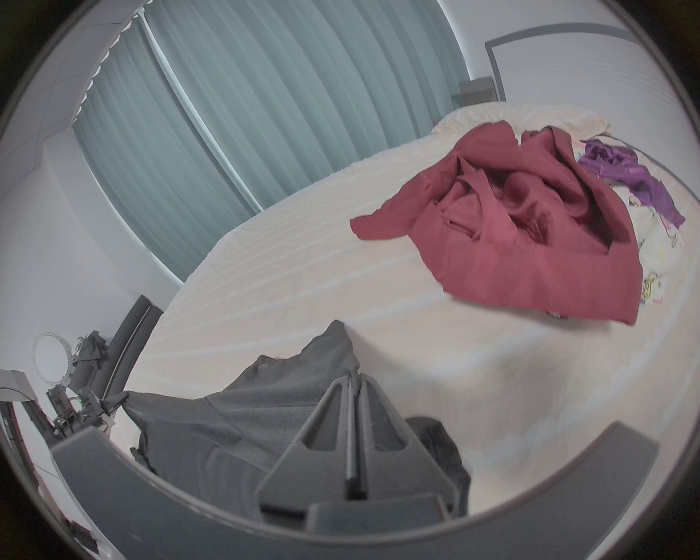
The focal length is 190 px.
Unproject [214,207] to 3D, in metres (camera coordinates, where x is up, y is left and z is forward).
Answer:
(0.638, 1.187, 1.384)

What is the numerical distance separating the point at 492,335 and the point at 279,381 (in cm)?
21.9

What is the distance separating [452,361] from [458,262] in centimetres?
8.5

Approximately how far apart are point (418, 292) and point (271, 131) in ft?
4.783

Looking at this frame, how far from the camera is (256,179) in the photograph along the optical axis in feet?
4.080

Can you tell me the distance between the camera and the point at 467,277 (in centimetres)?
14.1

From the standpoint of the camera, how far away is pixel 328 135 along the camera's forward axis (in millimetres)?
1043

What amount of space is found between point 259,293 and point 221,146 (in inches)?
58.53

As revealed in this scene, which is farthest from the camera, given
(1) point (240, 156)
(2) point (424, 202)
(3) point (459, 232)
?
(1) point (240, 156)

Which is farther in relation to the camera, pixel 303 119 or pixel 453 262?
pixel 303 119

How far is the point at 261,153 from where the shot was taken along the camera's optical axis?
3.684ft

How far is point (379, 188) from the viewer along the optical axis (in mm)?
472

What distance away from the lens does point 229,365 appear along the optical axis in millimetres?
253

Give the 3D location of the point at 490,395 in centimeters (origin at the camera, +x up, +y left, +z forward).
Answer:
(-8.8, -10.7, 10.9)

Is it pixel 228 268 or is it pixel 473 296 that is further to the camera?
pixel 228 268

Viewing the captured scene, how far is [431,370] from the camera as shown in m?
0.144

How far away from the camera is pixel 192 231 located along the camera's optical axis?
5.030ft

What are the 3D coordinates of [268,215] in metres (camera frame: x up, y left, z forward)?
(0.324, 0.407, 0.880)

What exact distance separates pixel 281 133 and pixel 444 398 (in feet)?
4.980

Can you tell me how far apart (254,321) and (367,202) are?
0.357 metres

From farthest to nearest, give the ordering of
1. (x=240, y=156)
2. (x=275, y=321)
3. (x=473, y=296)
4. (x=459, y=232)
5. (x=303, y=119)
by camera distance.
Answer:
(x=240, y=156), (x=303, y=119), (x=275, y=321), (x=459, y=232), (x=473, y=296)

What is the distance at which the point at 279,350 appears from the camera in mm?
233
